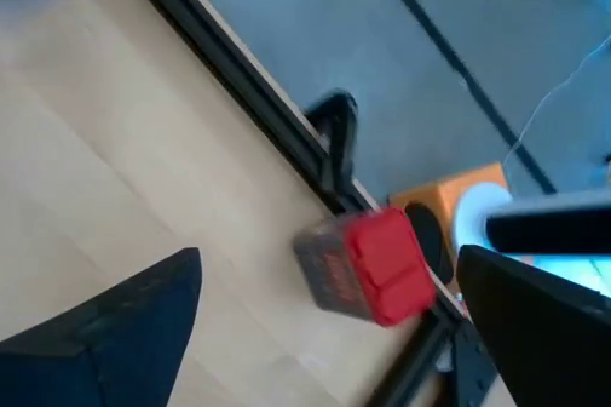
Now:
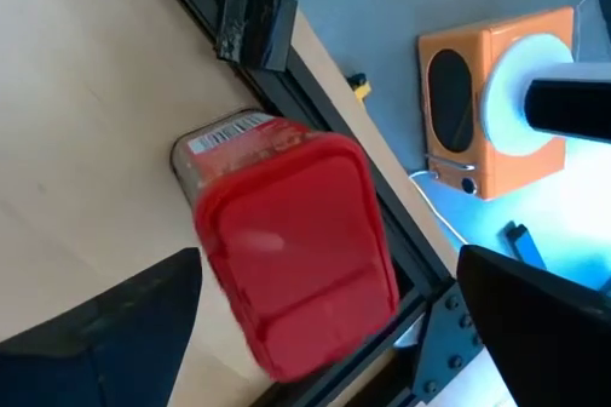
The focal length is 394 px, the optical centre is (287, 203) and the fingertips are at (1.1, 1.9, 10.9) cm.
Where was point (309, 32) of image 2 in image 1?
[357, 179]
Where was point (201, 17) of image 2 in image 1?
[309, 171]
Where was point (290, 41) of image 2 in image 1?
[352, 182]
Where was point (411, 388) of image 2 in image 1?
[458, 406]
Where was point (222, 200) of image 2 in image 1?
[357, 233]
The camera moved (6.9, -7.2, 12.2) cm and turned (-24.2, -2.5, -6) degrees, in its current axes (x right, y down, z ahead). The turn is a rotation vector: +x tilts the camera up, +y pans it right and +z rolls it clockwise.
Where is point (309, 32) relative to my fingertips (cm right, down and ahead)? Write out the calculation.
Same point in image 1: (357, 179)
Lens distortion: small
With the camera's turn undone = (357, 179) rotated by (24.2, 2.5, 6) degrees = (397, 6)
Disparity in x = 397 - 309 = 88 px
Pixels from centre = 397 - 287 = 110 px
Depth = (focal length * move right - pixels from centre * move ahead) / disparity = (394 * 6.9 - 110 * 12.2) / 88 = (2718.6 - 1342) / 88 = 1376.6 / 88 = 15.6 cm
Right of the camera = (x - centre x) * depth / focal length = (309 - 287) * 15.6 / 394 = 0.9 cm
Down from the camera = (y - centre y) * depth / focal length = (32 - 203) * 15.6 / 394 = -6.8 cm
From the fingertips = (right, down, depth) - fingertips = (0.9, -6.8, 15.6) - (1.1, 1.9, 10.9) = (-0.2, -8.7, 4.7) cm
Would closing now pinch that exact spot? no
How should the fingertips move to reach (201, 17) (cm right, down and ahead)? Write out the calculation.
Same point in image 1: (309, 171)
Lens distortion: small
With the camera's turn undone = (309, 171) rotated by (24.2, 2.5, 6) degrees = (344, -10)
Disparity in x = 344 - 201 = 143 px
Pixels from centre = 344 - 287 = 57 px
Depth = (focal length * move right - pixels from centre * move ahead) / disparity = (394 * 6.9 - 57 * 12.2) / 143 = (2718.6 - 695.4) / 143 = 2023.2 / 143 = 14.1 cm
Right of the camera = (x - centre x) * depth / focal length = (201 - 287) * 14.1 / 394 = -3.1 cm
Down from the camera = (y - centre y) * depth / focal length = (17 - 203) * 14.1 / 394 = -6.7 cm
From the fingertips = (right, down, depth) - fingertips = (-3.1, -6.7, 14.1) - (1.1, 1.9, 10.9) = (-4.2, -8.6, 3.2) cm
Would closing now pinch that exact spot? no
